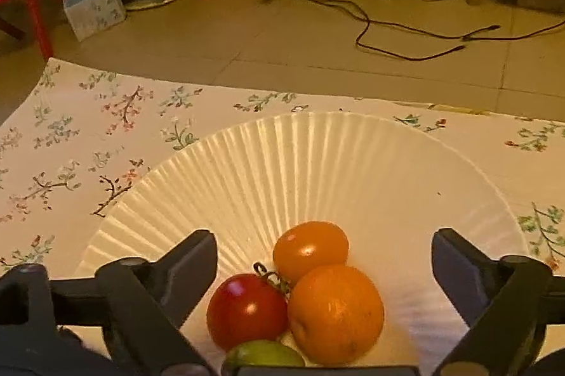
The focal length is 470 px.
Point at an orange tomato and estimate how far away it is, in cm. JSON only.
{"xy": [310, 250], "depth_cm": 20.9}
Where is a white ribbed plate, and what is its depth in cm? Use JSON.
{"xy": [263, 166], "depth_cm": 25.8}
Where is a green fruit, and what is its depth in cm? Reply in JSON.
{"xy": [263, 353], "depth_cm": 17.1}
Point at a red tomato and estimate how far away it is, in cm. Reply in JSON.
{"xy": [246, 311], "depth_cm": 18.7}
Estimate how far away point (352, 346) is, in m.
0.175
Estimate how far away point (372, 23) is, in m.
1.069
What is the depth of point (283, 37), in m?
1.097
